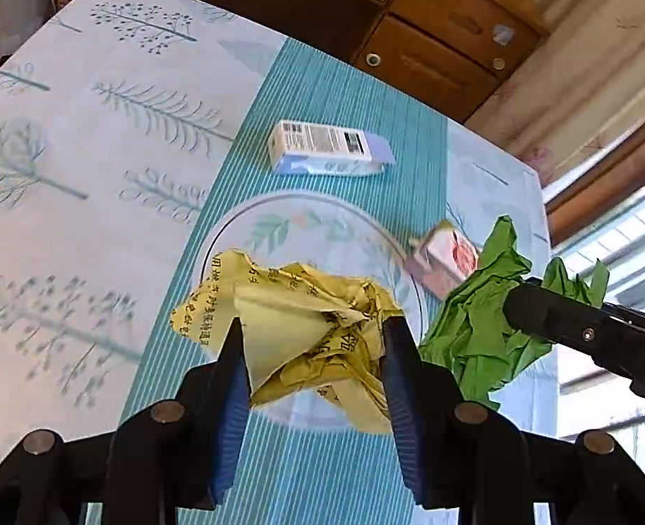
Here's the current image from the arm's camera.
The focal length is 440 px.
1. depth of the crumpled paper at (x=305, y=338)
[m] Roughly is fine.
Close to 0.13 m.
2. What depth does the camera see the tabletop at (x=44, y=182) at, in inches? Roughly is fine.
Somewhere near 11 in.
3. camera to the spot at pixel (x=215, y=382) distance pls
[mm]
Around 97 mm.
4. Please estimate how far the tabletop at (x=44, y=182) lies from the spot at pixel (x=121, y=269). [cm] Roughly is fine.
Straight line: 10 cm.
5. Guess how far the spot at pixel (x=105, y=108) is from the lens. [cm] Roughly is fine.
33 cm from the camera.
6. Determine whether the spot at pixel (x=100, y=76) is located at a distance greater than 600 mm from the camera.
Nope
